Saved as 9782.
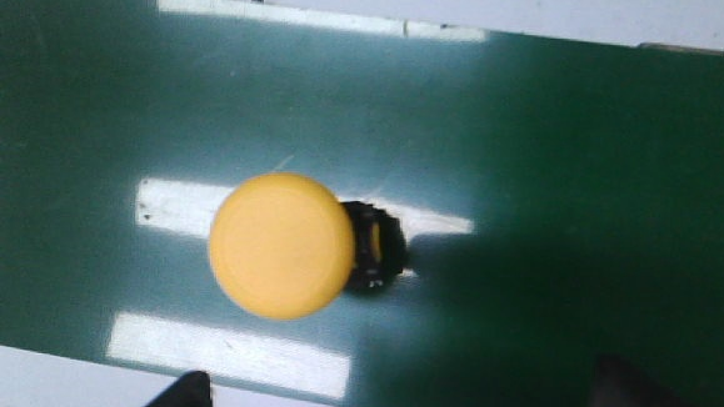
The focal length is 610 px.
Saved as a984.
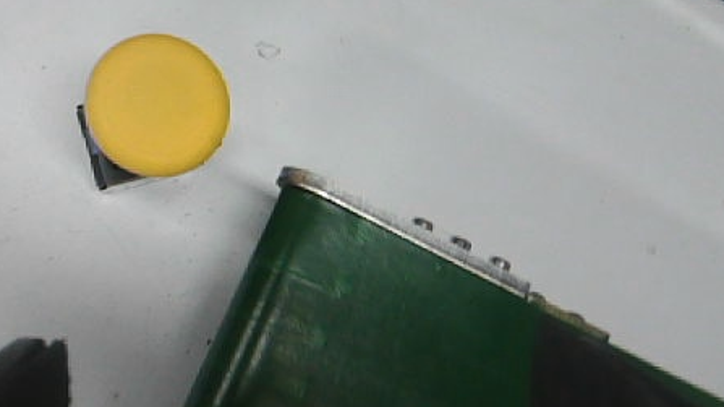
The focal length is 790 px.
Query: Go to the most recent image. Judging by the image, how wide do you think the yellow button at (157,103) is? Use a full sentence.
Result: To fit around the yellow button at (157,103), the fingers should spread 0.040m.
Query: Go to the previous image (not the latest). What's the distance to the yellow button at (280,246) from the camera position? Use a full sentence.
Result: Seen from the camera, the yellow button at (280,246) lies at a depth of 0.135m.
